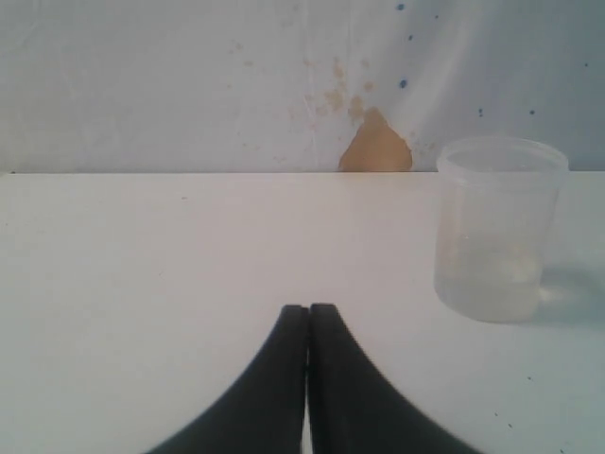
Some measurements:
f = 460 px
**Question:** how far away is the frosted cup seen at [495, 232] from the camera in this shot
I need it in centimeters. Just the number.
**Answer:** 36.7

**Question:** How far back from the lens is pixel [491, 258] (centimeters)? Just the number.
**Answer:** 38.0

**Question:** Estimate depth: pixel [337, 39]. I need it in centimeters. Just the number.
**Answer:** 62.6

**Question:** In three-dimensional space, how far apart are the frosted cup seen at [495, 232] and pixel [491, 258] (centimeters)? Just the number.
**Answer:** 2.6

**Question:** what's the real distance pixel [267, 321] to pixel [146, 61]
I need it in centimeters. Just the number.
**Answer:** 43.3

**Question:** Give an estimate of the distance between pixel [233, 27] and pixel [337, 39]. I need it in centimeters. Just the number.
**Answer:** 13.9

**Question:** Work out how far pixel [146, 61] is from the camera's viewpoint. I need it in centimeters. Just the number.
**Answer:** 65.7

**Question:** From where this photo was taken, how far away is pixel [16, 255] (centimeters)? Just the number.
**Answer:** 52.7

